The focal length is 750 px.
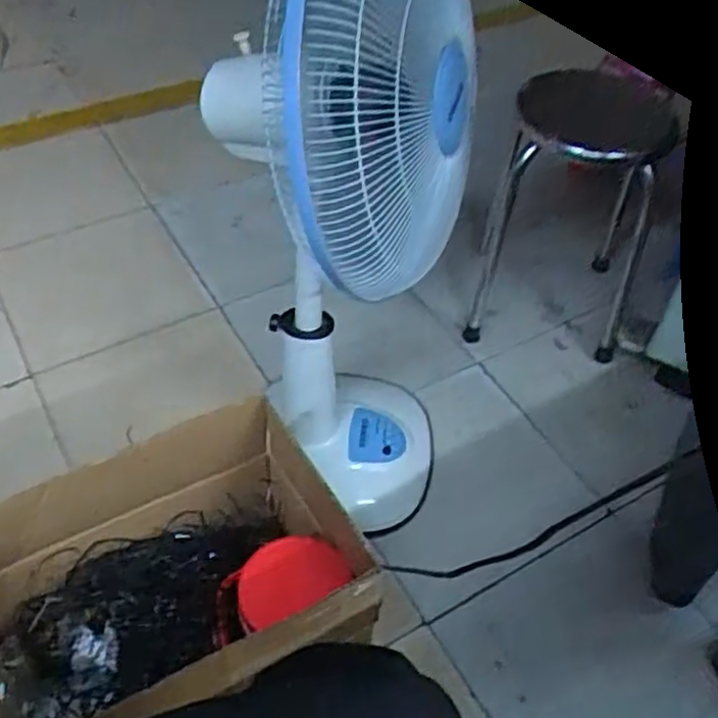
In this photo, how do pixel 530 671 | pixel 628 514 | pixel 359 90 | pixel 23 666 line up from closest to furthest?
pixel 359 90, pixel 23 666, pixel 530 671, pixel 628 514

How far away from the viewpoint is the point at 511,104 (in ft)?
4.649

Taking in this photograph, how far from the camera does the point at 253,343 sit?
5.545 ft

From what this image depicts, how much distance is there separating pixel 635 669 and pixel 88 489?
855mm

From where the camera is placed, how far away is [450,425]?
142.4 cm

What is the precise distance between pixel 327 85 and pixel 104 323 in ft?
3.952

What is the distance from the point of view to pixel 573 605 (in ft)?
3.977

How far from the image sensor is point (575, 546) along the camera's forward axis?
1261 millimetres

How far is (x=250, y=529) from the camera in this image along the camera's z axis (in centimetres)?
112.0

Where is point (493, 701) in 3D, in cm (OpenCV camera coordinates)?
(20.3, 51.8, 113.2)

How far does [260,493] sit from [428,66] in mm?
659

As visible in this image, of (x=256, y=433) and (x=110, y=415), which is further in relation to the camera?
(x=110, y=415)

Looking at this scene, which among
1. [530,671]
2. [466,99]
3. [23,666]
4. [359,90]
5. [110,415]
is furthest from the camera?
[110,415]

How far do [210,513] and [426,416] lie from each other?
20.09 inches

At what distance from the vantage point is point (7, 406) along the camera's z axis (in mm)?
1439

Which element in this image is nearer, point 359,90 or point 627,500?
point 359,90

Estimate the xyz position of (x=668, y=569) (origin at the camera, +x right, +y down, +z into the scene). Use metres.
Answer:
(0.496, 0.337, 1.199)

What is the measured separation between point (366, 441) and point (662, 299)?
62.7 centimetres

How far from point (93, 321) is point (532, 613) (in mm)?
1123

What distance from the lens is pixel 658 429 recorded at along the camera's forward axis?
4.993ft

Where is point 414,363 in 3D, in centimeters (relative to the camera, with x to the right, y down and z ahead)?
(11.3, 0.9, 151.6)

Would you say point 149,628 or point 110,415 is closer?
point 149,628

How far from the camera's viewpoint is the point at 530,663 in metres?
1.171
